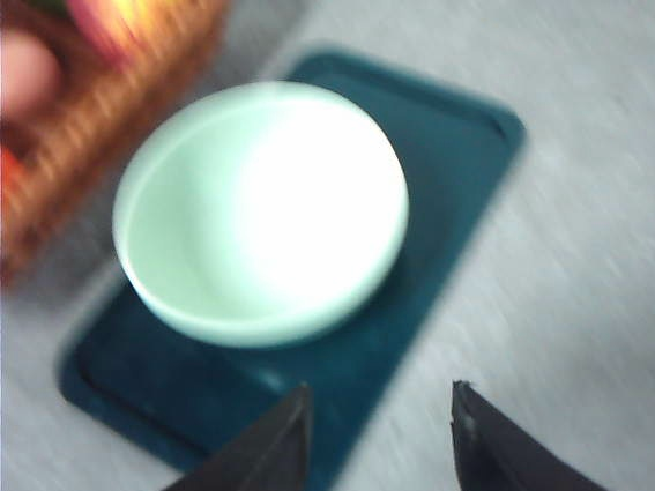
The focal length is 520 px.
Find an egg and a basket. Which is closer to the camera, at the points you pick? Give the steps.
Egg: pixel (31, 72), depth ~ 32.0 cm
Basket: pixel (109, 106), depth ~ 26.8 cm
Depths: 26.8 < 32.0
Closer to the camera: basket
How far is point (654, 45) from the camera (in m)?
0.336
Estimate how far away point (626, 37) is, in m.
0.341
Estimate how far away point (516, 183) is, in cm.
30.5
